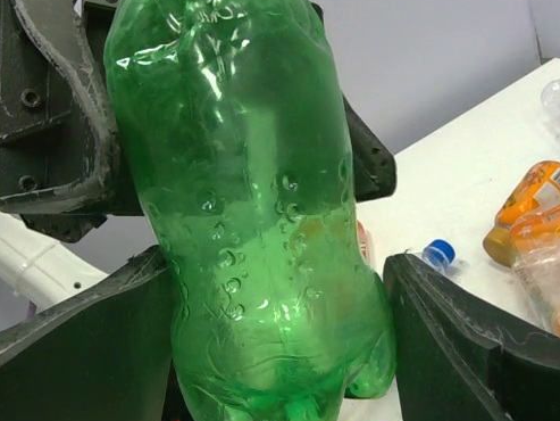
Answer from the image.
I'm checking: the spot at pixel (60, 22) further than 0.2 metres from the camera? No
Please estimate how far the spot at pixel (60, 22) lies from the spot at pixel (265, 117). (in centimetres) About 8.9 centimetres.
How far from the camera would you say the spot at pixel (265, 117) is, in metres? Close to 0.110 metres.
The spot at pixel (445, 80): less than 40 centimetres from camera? No
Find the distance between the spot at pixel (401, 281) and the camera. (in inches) 4.9 inches, roughly.
